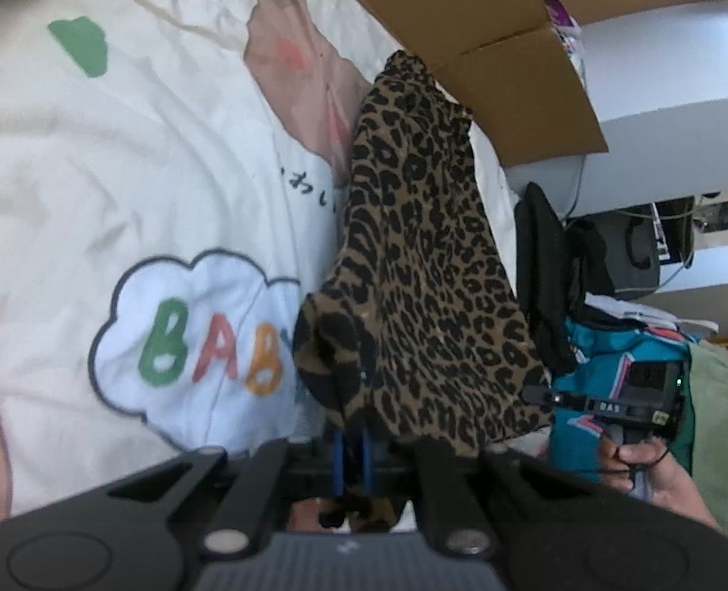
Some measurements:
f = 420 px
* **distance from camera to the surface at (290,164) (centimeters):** 29
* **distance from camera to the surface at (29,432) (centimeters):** 14
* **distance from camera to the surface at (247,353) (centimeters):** 24
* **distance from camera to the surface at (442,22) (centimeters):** 49
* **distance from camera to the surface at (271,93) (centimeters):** 29
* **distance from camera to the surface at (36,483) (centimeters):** 13
